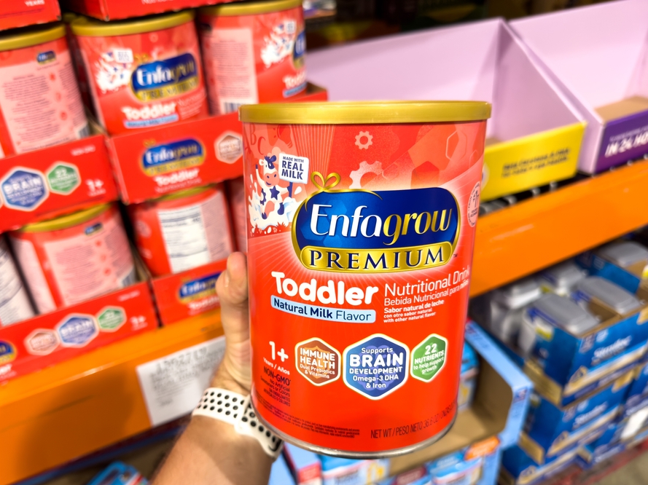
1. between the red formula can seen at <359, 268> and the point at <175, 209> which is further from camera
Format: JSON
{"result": "point at <175, 209>"}
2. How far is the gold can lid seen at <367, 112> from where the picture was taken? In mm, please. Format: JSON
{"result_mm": 378}
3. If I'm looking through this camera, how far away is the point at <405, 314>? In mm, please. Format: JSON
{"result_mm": 411}
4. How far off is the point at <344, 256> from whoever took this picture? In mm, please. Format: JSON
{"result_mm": 401}
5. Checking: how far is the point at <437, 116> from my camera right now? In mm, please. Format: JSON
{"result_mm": 383}
